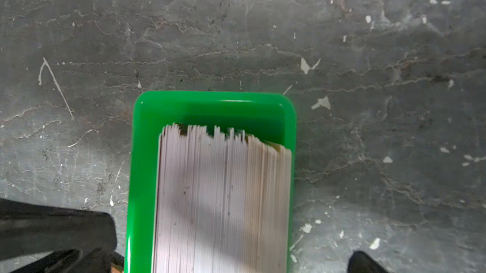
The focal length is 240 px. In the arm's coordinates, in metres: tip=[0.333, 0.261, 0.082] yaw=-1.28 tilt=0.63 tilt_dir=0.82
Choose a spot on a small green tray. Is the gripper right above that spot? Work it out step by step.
Small green tray: pixel (260, 114)
Going straight down, the gripper lands at: (239, 244)
Offset right in the picture ≈ 0.008 m
Offset up in the picture ≈ 0.057 m
Picture right, in the arm's axes = (cos(yaw), sin(yaw)) = (cos(-1.28), sin(-1.28)) = (0.287, -0.958)
Picture up, in the arm's axes = (-sin(yaw), cos(yaw)) = (0.958, 0.287)
Move = offset right · picture right + offset up · picture up = 0.008 · (0.287, -0.958) + 0.057 · (0.958, 0.287) = (0.057, 0.009) m
New position = tip + move = (0.333, 0.261) + (0.057, 0.009) = (0.390, 0.270) m
Distance to move = √(0.057² + 0.009²) = 0.058 m
Lined up (within 0.02 m)? 0.058 ≥ 0.02, so no
